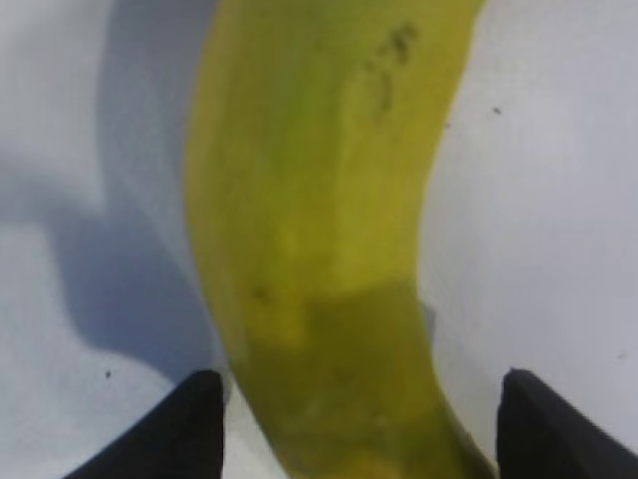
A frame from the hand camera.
Question: Break down the path from the hand to the banana at (327, 264) into its three gripper-frame parts.
Answer: Left by 0.5 centimetres; up by 4.3 centimetres; back by 2.7 centimetres

